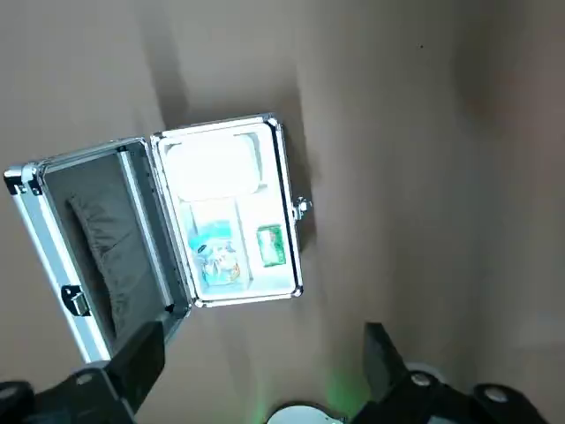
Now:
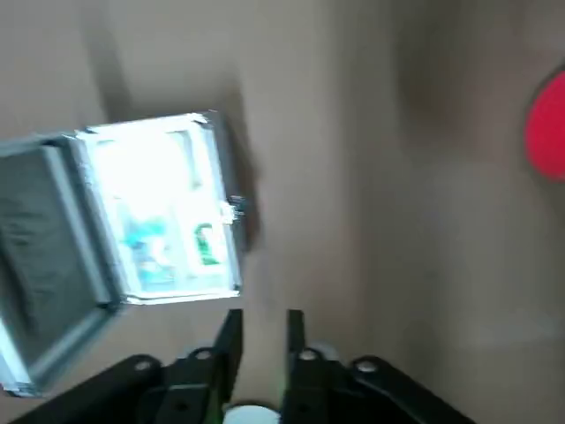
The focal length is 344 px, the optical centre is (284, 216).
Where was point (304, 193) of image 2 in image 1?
[359, 192]
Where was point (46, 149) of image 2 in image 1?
[120, 154]
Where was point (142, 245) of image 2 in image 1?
[204, 247]
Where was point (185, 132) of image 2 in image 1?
[254, 133]
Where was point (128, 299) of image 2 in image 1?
[194, 301]
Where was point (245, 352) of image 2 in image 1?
[296, 352]
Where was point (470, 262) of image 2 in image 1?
[526, 260]
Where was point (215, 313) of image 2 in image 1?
[270, 315]
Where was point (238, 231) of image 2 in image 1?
[298, 232]
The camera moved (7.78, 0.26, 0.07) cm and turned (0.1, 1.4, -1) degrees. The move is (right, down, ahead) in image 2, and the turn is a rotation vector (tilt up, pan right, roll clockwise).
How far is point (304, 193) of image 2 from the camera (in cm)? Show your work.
Same point in image 1: (359, 192)
Lens distortion: small
With the camera's turn undone = (359, 192) rotated by (-0.1, -1.4, 1) degrees = (351, 194)
Disparity in x = 351 - 304 = 47 px
Pixels from centre = 351 - 284 = 67 px
Depth = (focal length * move right - pixels from centre * move ahead) / disparity = (344 * 7.78 - 67 * 0.07) / 47 = (2676.32 - 4.69) / 47 = 2671.63 / 47 = 56.8 cm
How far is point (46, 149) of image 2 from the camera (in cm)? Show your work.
Same point in image 1: (120, 154)
Lens distortion: small
With the camera's turn undone = (120, 154) rotated by (-0.1, -1.4, 1) degrees = (111, 151)
Disparity in x = 111 - 46 = 65 px
Pixels from centre = 111 - 284 = -173 px
Depth = (focal length * move right - pixels from centre * move ahead) / disparity = (344 * 7.78 - (-173) * 0.07) / 65 = (2676.32 - (-12.11)) / 65 = 2688.43 / 65 = 41.4 cm
